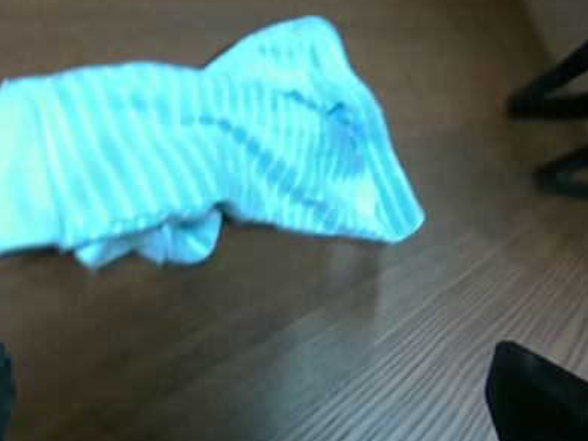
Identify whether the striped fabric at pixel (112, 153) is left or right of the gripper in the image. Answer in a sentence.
In this image, the striped fabric at pixel (112, 153) sits on the gripper's left.
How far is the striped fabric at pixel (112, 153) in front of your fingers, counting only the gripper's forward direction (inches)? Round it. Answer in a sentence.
The approach-axis offset between the TCP and the striped fabric at pixel (112, 153) is 5 inches.
